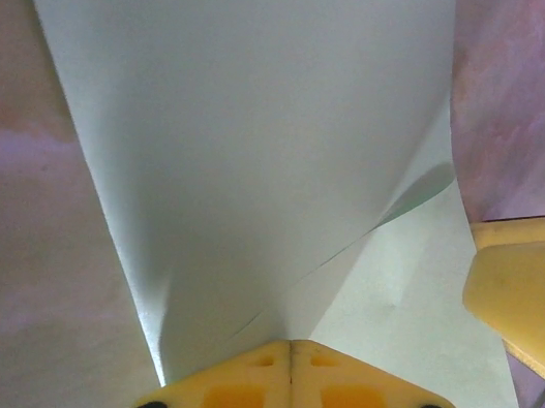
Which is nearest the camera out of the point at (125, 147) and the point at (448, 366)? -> the point at (125, 147)
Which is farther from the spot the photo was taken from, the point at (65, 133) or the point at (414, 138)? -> the point at (414, 138)
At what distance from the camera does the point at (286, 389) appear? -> 6.8 cm
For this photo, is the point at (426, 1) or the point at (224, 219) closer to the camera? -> the point at (224, 219)
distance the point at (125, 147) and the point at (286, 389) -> 4.7 cm
